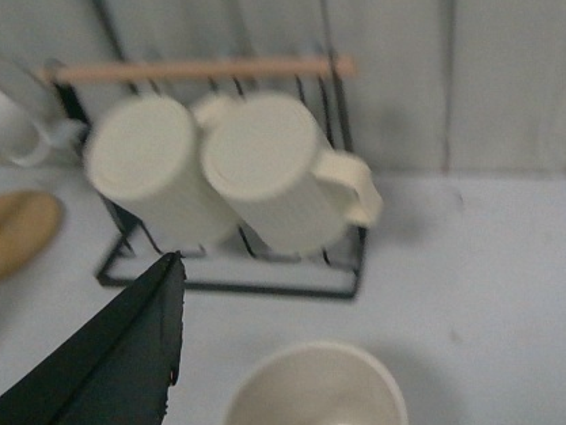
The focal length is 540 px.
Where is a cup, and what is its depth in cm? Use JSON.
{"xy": [316, 401], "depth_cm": 30.9}
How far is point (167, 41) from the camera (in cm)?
43.6
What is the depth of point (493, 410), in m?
0.33
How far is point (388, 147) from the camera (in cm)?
51.1
